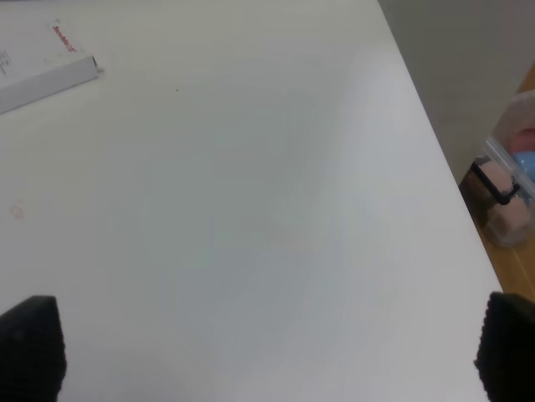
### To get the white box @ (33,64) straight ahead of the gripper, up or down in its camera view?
up

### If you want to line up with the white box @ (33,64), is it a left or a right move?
left

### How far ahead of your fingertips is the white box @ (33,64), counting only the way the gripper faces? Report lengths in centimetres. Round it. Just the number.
35

